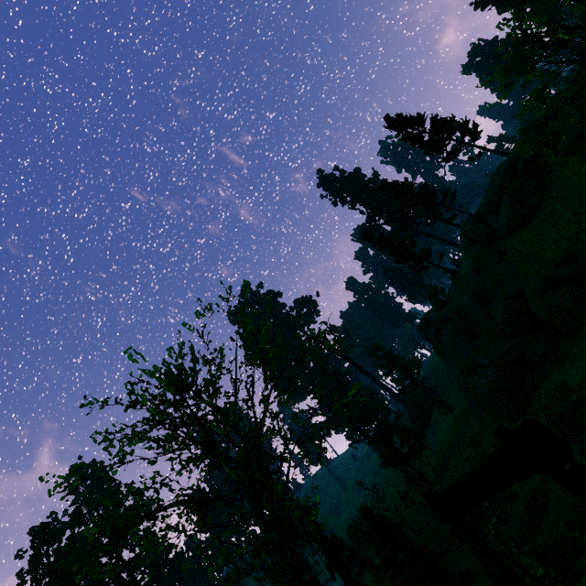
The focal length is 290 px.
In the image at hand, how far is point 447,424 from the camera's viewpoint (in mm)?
43125

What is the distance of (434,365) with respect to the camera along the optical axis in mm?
68938

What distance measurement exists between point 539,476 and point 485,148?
111 feet

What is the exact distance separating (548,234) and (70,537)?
282 ft

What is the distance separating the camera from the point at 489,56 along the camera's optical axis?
238ft

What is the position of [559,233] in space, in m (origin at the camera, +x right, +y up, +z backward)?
(22.12, 4.89, -24.28)

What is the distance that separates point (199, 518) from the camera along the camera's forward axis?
1006cm

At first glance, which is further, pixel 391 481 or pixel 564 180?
pixel 391 481

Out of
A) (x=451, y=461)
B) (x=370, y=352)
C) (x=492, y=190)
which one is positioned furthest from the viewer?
(x=370, y=352)

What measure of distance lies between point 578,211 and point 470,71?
78585 millimetres

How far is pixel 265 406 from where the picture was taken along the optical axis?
33.5ft

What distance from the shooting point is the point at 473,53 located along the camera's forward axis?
7425 centimetres

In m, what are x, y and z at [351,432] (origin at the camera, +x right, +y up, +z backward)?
(13.94, -33.48, -70.25)

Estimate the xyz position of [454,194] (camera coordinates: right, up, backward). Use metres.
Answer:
(23.10, 14.07, -41.88)

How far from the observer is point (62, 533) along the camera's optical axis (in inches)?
2111

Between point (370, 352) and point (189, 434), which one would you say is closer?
point (189, 434)

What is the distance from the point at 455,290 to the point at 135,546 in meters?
80.3

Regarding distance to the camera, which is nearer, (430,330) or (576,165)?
(576,165)

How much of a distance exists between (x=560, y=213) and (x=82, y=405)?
113ft

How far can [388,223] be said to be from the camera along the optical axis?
207 feet

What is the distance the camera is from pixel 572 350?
61.4 feet

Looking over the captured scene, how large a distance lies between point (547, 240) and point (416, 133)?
66.6ft

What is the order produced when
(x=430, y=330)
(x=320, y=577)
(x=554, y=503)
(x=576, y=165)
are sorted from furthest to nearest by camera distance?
(x=430, y=330) → (x=576, y=165) → (x=554, y=503) → (x=320, y=577)
